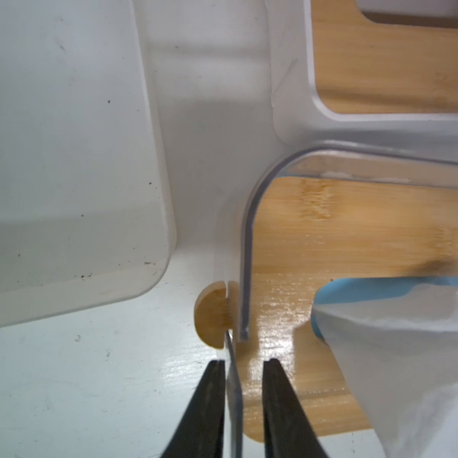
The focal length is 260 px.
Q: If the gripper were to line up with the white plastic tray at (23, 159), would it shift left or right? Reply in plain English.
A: The side of the gripper that the white plastic tray at (23, 159) is on is the left.
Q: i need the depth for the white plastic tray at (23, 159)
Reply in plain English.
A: Relative to the camera, the white plastic tray at (23, 159) sits at a depth of 0.148 metres.
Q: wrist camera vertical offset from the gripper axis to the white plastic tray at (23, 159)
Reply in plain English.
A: In the tool frame, the up-or-down offset from the tool line to the white plastic tray at (23, 159) is 0.053 metres up.
